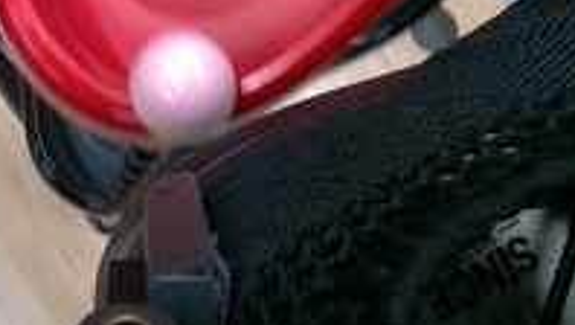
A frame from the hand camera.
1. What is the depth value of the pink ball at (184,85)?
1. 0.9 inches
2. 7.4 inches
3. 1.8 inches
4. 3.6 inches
2
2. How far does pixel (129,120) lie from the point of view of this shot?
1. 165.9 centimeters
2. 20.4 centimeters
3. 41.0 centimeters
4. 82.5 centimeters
2
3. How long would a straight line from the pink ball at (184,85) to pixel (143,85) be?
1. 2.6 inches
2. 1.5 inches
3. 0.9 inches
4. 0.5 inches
4
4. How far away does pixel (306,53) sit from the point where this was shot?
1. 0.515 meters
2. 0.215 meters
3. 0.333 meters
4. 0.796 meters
2
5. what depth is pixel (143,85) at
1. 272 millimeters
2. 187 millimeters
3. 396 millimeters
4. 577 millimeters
2
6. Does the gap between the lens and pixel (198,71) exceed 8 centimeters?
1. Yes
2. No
1
